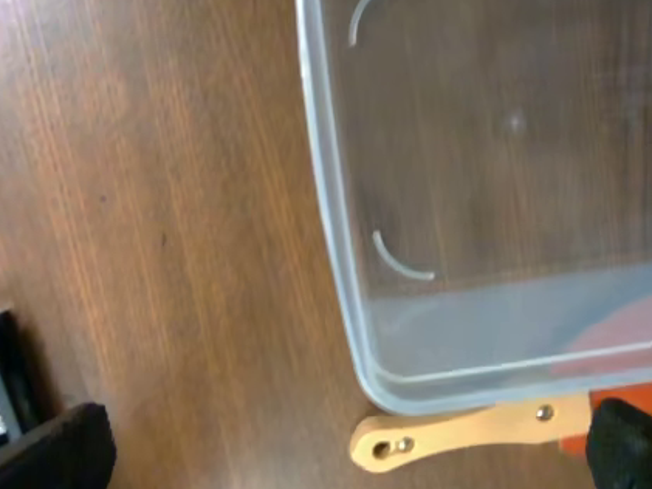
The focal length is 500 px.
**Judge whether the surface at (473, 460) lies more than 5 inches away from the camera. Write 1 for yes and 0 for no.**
1

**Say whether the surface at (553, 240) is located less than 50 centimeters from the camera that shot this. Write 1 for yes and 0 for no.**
1

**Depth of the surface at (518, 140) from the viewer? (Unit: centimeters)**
24.7

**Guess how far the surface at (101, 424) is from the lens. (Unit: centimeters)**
9.4

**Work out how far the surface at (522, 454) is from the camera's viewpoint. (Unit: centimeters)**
27.5

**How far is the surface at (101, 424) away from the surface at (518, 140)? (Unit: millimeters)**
222

